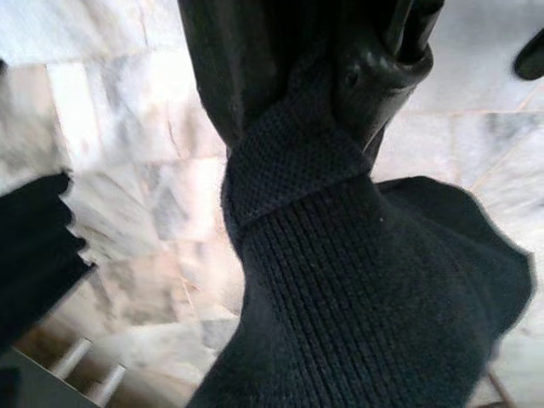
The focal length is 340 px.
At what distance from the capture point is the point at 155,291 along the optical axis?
1160 mm

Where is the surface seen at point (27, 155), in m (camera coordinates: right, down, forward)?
(-0.723, -0.164, 0.996)

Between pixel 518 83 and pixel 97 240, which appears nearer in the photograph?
pixel 518 83

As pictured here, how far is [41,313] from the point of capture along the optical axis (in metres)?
0.810

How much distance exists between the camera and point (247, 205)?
2.41 inches

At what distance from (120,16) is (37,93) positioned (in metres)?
0.331

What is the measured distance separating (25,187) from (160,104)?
1.195ft

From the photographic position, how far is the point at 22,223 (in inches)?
30.11

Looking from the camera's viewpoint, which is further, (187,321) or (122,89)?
(187,321)

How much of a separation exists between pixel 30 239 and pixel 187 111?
0.473m

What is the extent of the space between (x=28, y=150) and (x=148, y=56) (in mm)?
500

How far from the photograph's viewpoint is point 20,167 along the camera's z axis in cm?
102.1

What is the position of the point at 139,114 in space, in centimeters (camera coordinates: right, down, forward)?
(-33.9, -24.8, 86.6)

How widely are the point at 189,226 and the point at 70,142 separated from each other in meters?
0.403

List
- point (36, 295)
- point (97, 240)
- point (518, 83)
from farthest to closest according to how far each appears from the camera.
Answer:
point (97, 240), point (36, 295), point (518, 83)

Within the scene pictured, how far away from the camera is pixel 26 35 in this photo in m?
0.828

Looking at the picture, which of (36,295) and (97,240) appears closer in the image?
(36,295)

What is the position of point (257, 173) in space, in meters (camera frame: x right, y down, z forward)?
(-0.003, -0.007, 0.060)

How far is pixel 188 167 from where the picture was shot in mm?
911

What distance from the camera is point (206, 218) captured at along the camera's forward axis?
976mm

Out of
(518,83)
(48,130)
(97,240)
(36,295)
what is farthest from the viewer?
(97,240)

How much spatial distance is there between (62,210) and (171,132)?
343 millimetres

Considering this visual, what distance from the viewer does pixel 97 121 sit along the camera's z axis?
898mm
